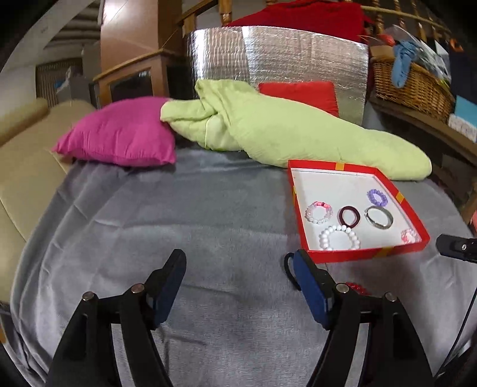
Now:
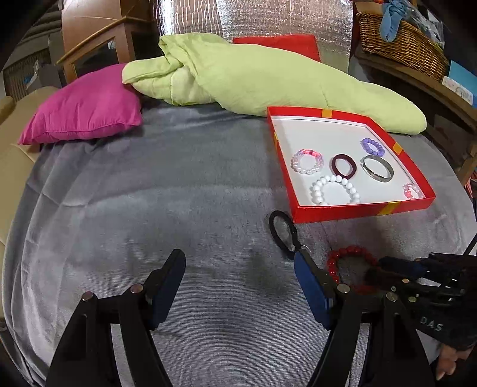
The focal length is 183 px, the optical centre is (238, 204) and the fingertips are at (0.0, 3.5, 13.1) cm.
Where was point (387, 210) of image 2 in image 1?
[382, 254]
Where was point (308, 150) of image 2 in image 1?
[320, 202]
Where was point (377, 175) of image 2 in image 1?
[377, 223]
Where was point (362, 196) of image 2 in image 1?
[361, 243]
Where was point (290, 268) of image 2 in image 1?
[298, 297]
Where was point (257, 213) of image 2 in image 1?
[274, 254]
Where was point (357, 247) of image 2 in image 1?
[354, 284]
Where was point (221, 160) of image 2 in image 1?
[245, 206]
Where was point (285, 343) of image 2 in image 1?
[289, 354]
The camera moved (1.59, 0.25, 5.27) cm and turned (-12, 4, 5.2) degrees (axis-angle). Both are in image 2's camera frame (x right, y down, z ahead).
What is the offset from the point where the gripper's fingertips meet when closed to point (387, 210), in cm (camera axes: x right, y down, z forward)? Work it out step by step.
Match in image 1: (382, 254)
Lens distortion: too large to triangulate
Estimated depth: about 17.9 cm
Right of the camera: about 19.4 cm
Down from the camera: about 0.8 cm
Offset = (right, down, depth) - fingertips = (19.4, 0.8, 17.9) - (0.0, 3.5, 13.1) = (19.4, -2.7, 4.8) cm
Would the fingertips close on that exact spot? no
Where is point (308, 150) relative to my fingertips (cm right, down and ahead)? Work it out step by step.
Match in image 1: (320, 202)
Lens distortion: small
Without the rotation = (320, 202) rotated by (12, -4, -5.2) degrees = (305, 157)
Disparity in y = 157 - 150 = 7 px, too small to triangulate
Estimated depth: about 26.5 cm
Right of the camera: about 11.0 cm
Down from the camera: about -8.5 cm
Offset = (right, down, depth) - fingertips = (11.0, -8.5, 26.5) - (0.0, 3.5, 13.1) = (11.0, -12.0, 13.4) cm
Would the fingertips close on that exact spot? no
